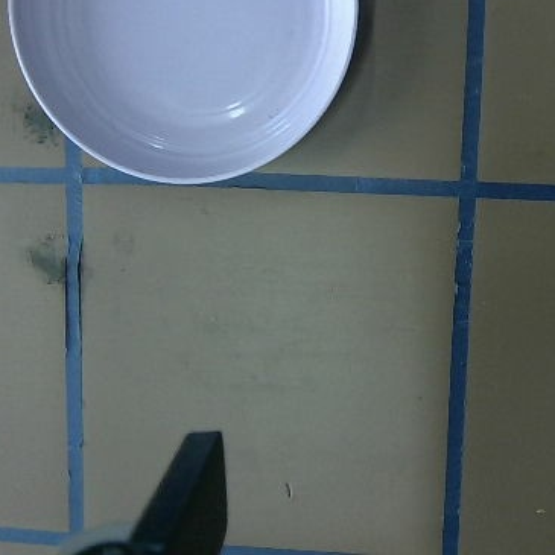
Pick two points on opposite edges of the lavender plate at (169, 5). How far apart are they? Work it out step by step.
Actual span: about 19.9 cm
Opposite edges: (8, 5), (358, 5)
Span in pixels = 358 - 8 = 350 px
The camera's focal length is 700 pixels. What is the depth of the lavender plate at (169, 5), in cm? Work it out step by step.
Depth = focal length * actual span / span in pixels = 700 * 19.9 / 350 = 39.8 cm
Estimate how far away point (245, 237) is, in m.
0.43
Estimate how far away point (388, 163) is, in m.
0.42
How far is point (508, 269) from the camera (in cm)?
42.0
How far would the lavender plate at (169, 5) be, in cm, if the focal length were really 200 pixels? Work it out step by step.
Depth = focal length * actual span / span in pixels = 200 * 19.9 / 350 = 11.4 cm
